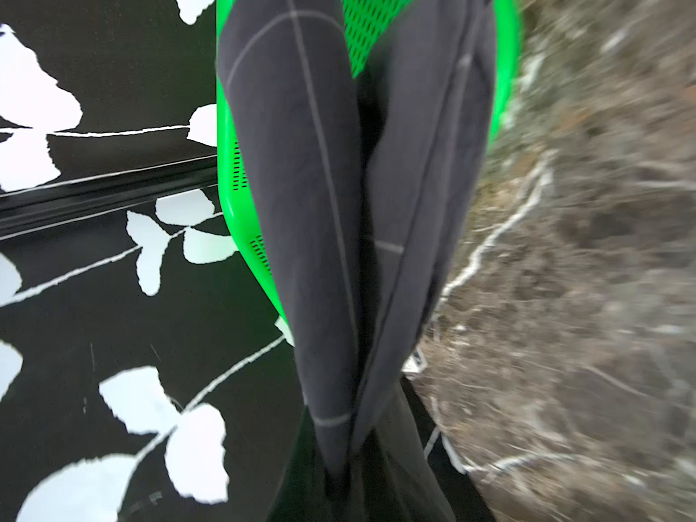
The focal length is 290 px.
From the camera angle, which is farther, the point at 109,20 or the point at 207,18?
the point at 207,18

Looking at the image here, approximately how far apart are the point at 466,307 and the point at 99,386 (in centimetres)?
39.0

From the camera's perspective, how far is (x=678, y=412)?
204 mm

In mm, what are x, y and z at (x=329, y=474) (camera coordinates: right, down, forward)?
(-4, 43, 63)

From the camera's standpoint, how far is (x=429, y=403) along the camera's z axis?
394 mm

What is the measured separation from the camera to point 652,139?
0.168 m

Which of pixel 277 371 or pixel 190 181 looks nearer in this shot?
pixel 277 371

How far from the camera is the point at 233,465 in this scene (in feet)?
1.067

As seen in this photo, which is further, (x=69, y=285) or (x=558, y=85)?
(x=69, y=285)

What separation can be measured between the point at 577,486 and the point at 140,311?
496 mm

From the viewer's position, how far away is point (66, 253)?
13.80 inches

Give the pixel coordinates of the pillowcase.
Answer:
[326, 203]

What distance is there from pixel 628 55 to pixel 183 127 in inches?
17.66

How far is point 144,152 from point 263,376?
1.053ft

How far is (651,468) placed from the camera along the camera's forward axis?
0.229m

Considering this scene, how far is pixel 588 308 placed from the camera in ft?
0.728

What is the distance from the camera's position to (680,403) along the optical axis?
0.201 meters

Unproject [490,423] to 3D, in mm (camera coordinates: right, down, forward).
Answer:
(158, 169, 329)
